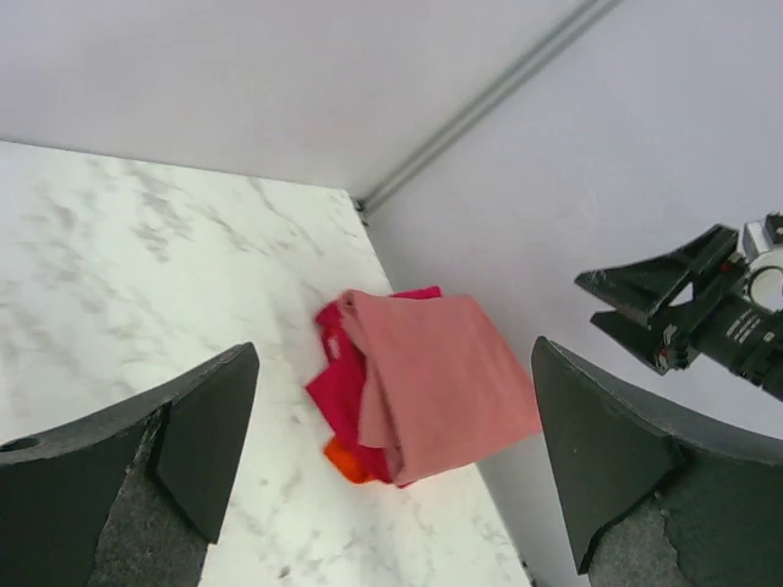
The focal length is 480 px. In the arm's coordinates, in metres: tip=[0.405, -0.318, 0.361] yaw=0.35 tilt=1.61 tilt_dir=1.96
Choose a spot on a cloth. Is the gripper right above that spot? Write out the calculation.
Cloth: pixel (447, 396)
Spot straight below the gripper: (64, 567)
Gap right in the picture ≈ 0.286 m
Gap up in the picture ≈ 0.202 m
Picture right, in the arm's axes = (cos(yaw), sin(yaw)) = (cos(0.35), sin(0.35)) = (0.939, 0.343)
Picture up, in the arm's axes = (-sin(yaw), cos(yaw)) = (-0.343, 0.939)
Move = gap right × picture right + gap up × picture up = 0.286 × (0.939, 0.343) + 0.202 × (-0.343, 0.939) = (0.199, 0.288) m
New position = tip + move = (0.405, -0.318) + (0.199, 0.288) = (0.604, -0.030) m
Distance to move = √(0.199² + 0.288²) = 0.350 m
Lined up (within 0.02 m)? 0.350 ≥ 0.02, so no
